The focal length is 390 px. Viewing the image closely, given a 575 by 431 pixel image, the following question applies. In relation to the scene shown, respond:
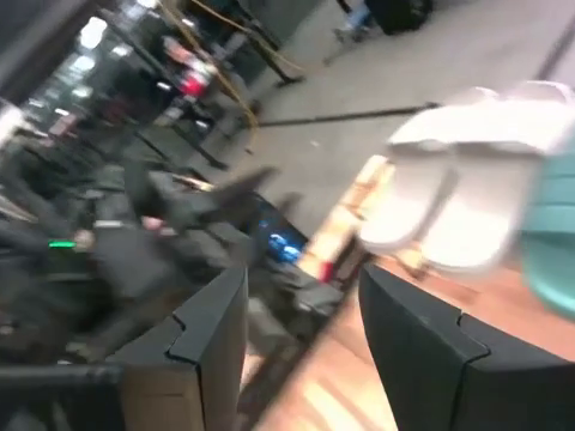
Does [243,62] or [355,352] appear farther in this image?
[243,62]

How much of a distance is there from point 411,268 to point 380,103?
253.1 centimetres

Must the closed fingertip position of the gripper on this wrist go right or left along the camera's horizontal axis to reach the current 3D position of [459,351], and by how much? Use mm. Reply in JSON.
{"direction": "right", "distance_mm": 20}

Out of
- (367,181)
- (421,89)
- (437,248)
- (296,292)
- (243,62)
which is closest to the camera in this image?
(437,248)

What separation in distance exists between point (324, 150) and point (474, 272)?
2.777 m

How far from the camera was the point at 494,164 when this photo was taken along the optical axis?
0.407m

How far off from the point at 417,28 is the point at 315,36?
1.874 meters

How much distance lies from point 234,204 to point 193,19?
4.558 metres

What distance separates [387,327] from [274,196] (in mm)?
3075

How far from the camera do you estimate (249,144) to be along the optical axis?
438.0 centimetres

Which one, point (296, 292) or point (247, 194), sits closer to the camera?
point (247, 194)

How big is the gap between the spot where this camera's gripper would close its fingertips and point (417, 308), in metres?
0.036

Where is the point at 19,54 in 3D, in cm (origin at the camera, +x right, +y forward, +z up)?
(-260.6, 366.8, 156.8)

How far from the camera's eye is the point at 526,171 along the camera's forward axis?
0.380 metres

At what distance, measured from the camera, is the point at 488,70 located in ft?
7.598

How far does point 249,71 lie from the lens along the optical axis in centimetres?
479.8

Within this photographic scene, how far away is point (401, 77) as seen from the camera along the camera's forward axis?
2.989 metres

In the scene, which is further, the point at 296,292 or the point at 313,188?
the point at 313,188

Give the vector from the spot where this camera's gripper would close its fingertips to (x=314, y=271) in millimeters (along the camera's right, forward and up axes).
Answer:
(46, 680, -94)

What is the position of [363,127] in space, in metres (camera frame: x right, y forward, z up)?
(0.554, 2.872, 0.647)

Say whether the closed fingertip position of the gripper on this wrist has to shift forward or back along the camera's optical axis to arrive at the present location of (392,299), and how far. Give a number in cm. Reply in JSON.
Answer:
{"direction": "back", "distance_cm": 2.4}

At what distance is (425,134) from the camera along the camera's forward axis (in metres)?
0.470

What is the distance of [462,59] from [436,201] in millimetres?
2546

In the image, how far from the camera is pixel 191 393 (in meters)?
0.052

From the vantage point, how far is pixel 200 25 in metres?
4.258

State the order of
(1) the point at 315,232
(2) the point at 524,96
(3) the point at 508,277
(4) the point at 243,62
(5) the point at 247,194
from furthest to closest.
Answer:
(4) the point at 243,62 > (1) the point at 315,232 > (3) the point at 508,277 > (2) the point at 524,96 > (5) the point at 247,194

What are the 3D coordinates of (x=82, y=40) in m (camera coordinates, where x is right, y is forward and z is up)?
(-2.090, 3.859, 1.785)
